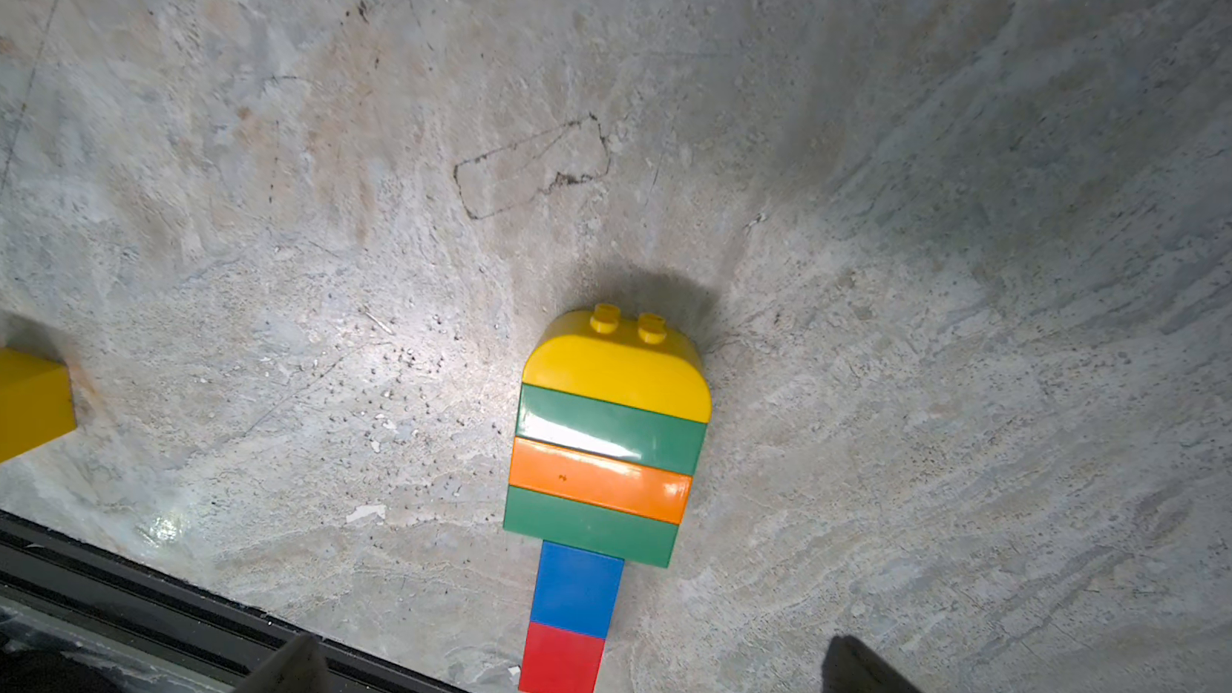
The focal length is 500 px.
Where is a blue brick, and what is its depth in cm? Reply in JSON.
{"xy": [577, 585], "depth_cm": 19.5}
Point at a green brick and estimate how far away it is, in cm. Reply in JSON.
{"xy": [611, 430], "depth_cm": 17.1}
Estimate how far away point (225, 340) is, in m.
0.214
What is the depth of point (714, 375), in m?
0.192
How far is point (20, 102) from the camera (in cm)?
19.0
